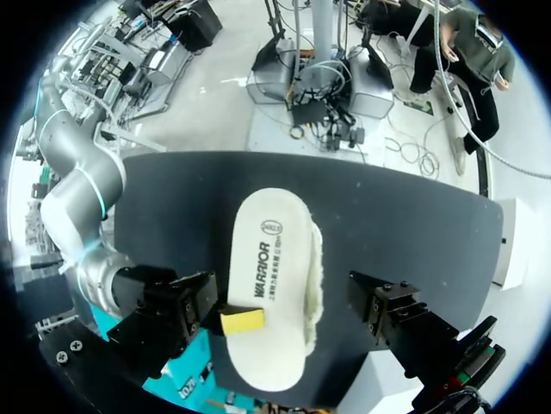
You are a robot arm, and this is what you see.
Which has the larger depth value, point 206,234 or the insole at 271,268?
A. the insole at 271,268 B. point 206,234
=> B.
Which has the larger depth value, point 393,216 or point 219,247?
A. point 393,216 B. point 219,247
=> B.
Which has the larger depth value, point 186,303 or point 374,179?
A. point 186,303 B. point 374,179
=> B.
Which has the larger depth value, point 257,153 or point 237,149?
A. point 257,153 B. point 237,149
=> B.
